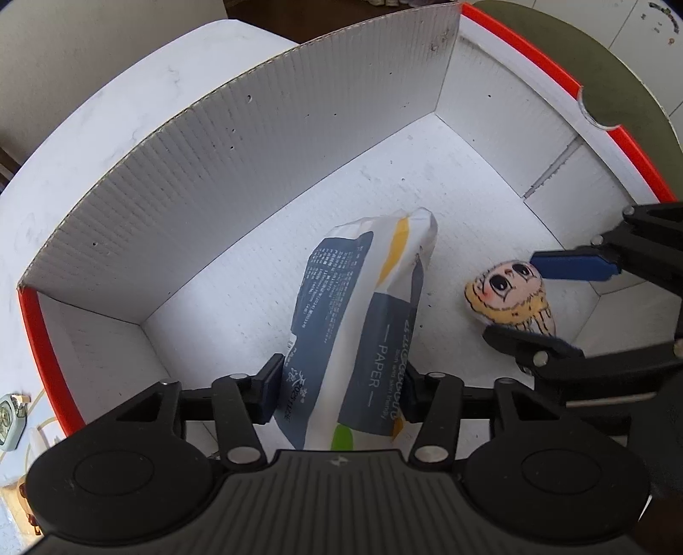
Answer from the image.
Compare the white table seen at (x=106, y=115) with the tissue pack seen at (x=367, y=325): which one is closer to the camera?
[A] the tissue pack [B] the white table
[A] the tissue pack
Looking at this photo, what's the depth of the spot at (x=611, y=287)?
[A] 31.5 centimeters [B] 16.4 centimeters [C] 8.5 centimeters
[B] 16.4 centimeters
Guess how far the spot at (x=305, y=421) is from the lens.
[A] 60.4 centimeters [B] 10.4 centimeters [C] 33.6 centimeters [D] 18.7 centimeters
[B] 10.4 centimeters
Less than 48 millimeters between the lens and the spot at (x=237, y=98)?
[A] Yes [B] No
[B] No
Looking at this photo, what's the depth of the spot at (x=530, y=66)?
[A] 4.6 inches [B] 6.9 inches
[A] 4.6 inches
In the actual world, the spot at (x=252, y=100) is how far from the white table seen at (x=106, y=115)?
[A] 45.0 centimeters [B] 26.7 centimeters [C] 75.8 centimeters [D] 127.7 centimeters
[B] 26.7 centimeters
